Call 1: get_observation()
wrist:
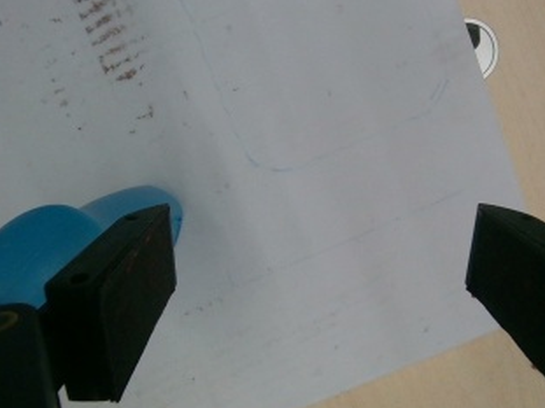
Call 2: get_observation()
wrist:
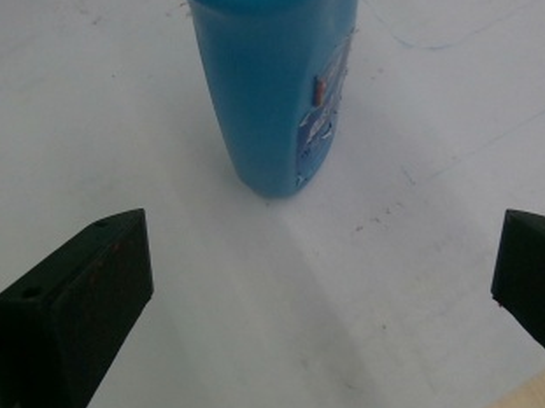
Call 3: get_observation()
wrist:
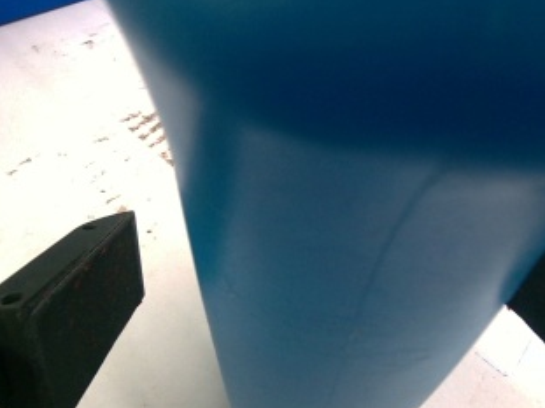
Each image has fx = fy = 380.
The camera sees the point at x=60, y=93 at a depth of 11.0 in.
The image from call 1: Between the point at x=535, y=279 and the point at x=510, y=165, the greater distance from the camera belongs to the point at x=510, y=165.
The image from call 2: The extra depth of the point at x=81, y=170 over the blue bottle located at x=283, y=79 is 4.7 in.
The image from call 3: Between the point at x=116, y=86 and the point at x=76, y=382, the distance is 10.1 in.
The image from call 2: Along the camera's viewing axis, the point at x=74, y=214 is 9.4 in out.
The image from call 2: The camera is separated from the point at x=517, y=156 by 9.3 in.
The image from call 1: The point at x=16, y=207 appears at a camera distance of 12.3 in.
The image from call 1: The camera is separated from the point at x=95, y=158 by 12.1 in.
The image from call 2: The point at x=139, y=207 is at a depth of 9.4 in.
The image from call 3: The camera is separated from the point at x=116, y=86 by 11.2 in.
